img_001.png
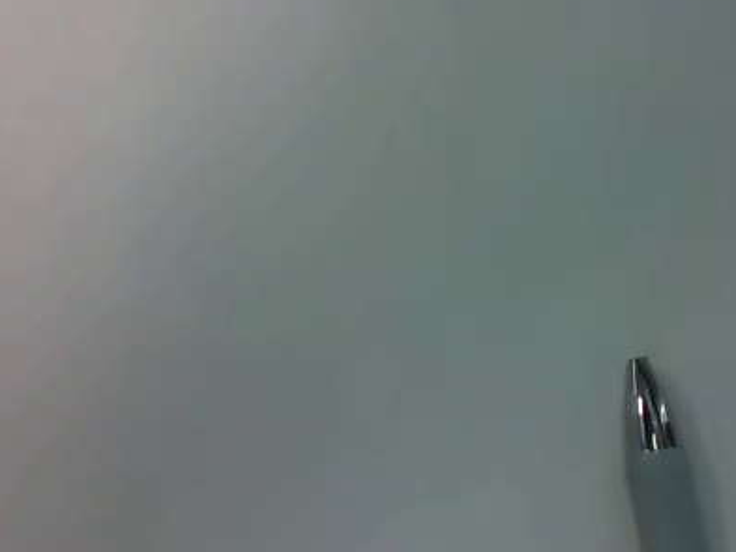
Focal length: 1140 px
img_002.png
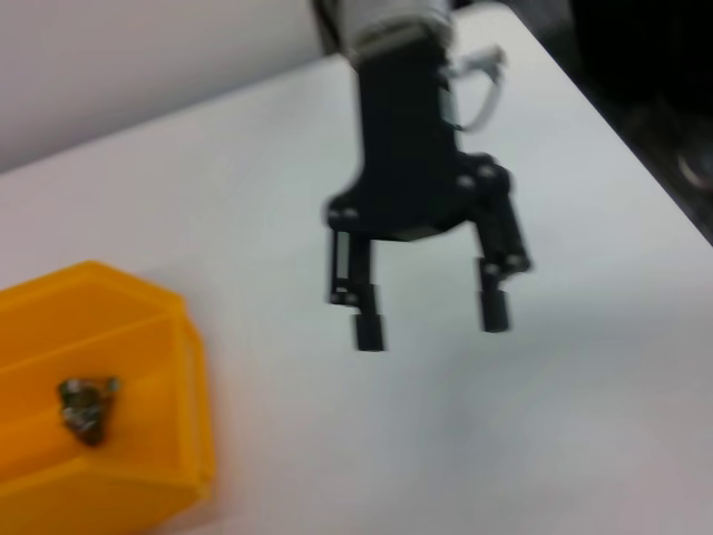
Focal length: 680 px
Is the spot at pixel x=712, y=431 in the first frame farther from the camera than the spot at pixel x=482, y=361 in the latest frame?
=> No.
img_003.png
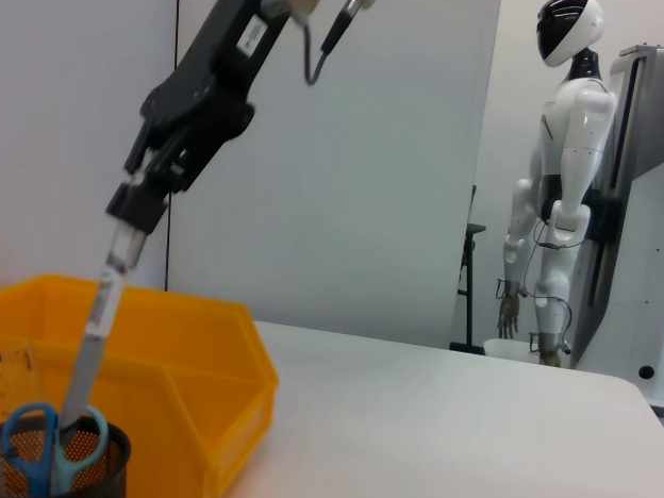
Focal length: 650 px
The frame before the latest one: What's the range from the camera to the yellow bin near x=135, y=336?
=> 47.1 cm.
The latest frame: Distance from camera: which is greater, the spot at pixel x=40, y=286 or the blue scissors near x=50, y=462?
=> The spot at pixel x=40, y=286.
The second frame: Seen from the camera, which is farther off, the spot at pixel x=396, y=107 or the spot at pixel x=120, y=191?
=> The spot at pixel x=120, y=191.
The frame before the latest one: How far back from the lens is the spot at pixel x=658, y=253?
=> 48.3 cm.
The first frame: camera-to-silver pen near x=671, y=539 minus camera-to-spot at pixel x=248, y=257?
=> -3.1 cm.
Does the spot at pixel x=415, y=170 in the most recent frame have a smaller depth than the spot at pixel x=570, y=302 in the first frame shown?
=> No.
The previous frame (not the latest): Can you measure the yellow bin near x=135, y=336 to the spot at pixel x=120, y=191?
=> 23.8 cm.
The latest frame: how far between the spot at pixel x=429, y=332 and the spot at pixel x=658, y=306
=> 140.3 cm.
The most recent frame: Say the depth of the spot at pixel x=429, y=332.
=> 85.5 cm.
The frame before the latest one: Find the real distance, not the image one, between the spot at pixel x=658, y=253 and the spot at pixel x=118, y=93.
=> 55.3 cm.
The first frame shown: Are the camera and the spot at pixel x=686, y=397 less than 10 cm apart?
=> No.
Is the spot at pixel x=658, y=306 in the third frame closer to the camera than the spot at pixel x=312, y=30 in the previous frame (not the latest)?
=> No.
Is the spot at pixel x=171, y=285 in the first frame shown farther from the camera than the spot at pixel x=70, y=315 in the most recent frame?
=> No.
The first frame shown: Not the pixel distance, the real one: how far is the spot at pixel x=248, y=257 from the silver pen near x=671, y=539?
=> 9.5 cm.
